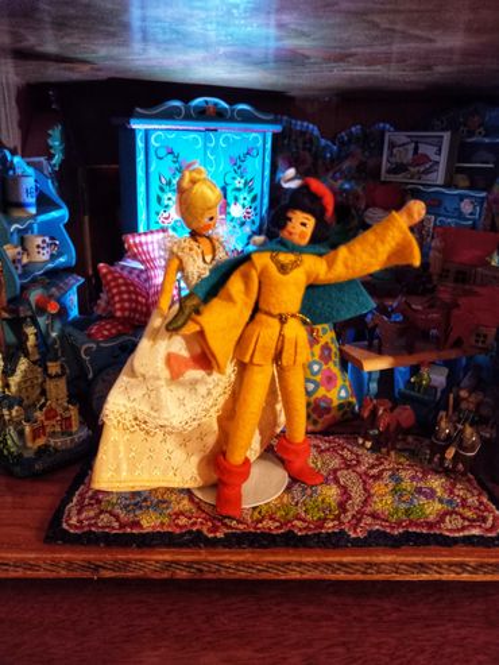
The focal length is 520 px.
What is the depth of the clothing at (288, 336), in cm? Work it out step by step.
Opposite edges: (184, 334), (420, 253)
True size ~ 17.0 cm
Size in the image = sqrt((420 - 184)**2 + (334 - 253)**2) = 250 px
Depth = focal length * true size / size in the image = 520 * 17.0 / 250 = 35.4 cm
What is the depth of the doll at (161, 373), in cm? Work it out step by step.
Opposite edges: (204, 170), (98, 490)
True size ~ 26.4 cm
Size in the image = sqrt((204 - 98)**2 + (490 - 170)**2) = 337 px
Depth = focal length * true size / size in the image = 520 * 26.4 / 337 = 40.7 cm
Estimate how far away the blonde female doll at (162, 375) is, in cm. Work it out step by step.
Opposite edges: (203, 168), (96, 490)
True size ~ 26.6 cm
Size in the image = sqrt((203 - 96)**2 + (490 - 168)**2) = 339 px
Depth = focal length * true size / size in the image = 520 * 26.6 / 339 = 40.8 cm
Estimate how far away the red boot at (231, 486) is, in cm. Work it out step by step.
Opposite edges: (244, 459), (238, 518)
True size ~ 4.1 cm
Size in the image = sqrt((244 - 238)**2 + (518 - 459)**2) = 59 px
Depth = focal length * true size / size in the image = 520 * 4.1 / 59 = 36.1 cm
